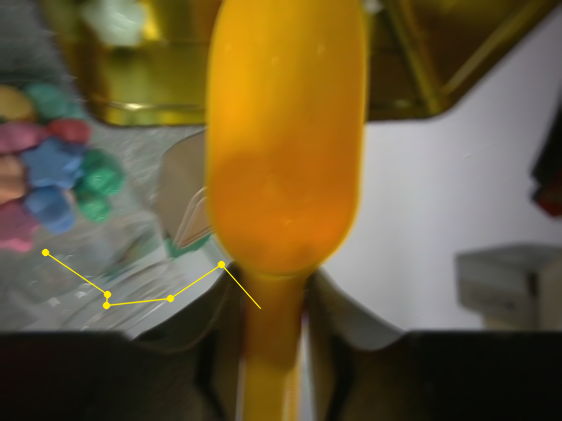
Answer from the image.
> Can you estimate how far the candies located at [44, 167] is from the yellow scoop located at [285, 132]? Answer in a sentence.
The estimated distance from the candies located at [44, 167] to the yellow scoop located at [285, 132] is 4.5 inches.
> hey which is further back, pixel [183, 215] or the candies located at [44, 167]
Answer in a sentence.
As for pixel [183, 215] and the candies located at [44, 167], the farther away is pixel [183, 215].
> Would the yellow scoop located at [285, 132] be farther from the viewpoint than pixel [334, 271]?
No
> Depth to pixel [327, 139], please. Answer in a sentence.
Seen from the camera, pixel [327, 139] lies at a depth of 4.3 inches.
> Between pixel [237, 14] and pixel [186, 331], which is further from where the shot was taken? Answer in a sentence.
Between pixel [237, 14] and pixel [186, 331], the one that lies farther from the camera is pixel [237, 14].
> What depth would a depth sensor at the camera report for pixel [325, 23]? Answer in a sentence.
Pixel [325, 23] appears at a camera distance of 3.9 inches.
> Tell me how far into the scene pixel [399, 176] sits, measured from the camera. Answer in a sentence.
In camera coordinates, pixel [399, 176] has a depth of 22.8 inches.
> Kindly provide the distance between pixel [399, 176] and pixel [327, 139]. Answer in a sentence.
Taking depth into account, pixel [399, 176] and pixel [327, 139] are 20.0 inches apart.
